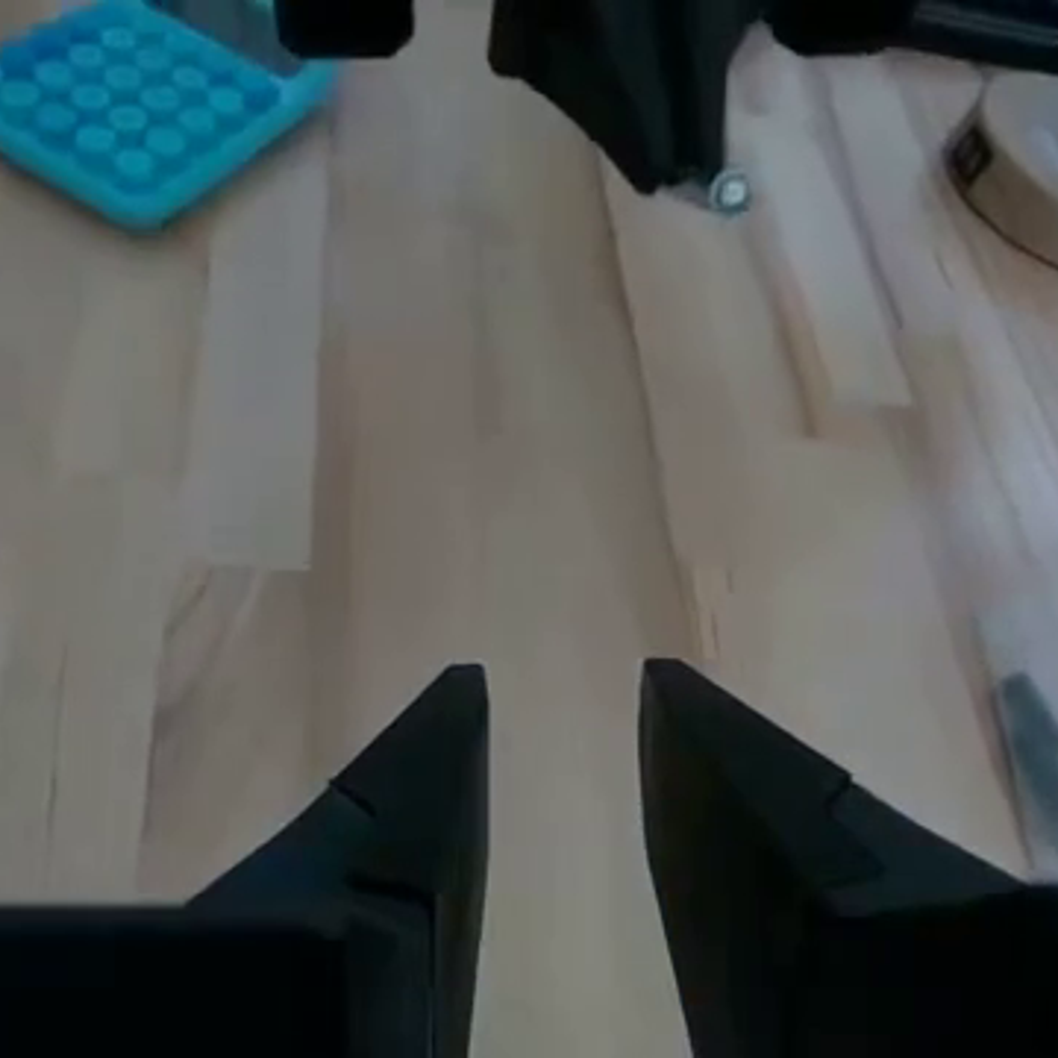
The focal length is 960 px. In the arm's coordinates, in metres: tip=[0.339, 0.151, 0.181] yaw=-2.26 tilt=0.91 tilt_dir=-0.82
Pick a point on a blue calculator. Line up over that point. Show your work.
Blue calculator: pixel (139, 92)
Going straight down, the gripper lands at: (378, 944)
Offset right in the picture ≈ -0.117 m
Offset up in the picture ≈ 0.323 m
Picture right, in the arm's axes = (cos(yaw), sin(yaw)) = (cos(-2.26), sin(-2.26)) = (-0.636, -0.772)
Picture up, in the arm's axes = (-sin(yaw), cos(yaw)) = (0.772, -0.636)
Move = offset right · picture right + offset up · picture up = -0.117 · (-0.636, -0.772) + 0.323 · (0.772, -0.636) = (0.324, -0.115) m
New position = tip + move = (0.339, 0.151) + (0.324, -0.115) = (0.663, 0.036) m
Length of the move = √(0.324² + (-0.115)²) = 0.344 m
Lined up before the move (within 0.02 m)? 0.344 ≥ 0.02, so no
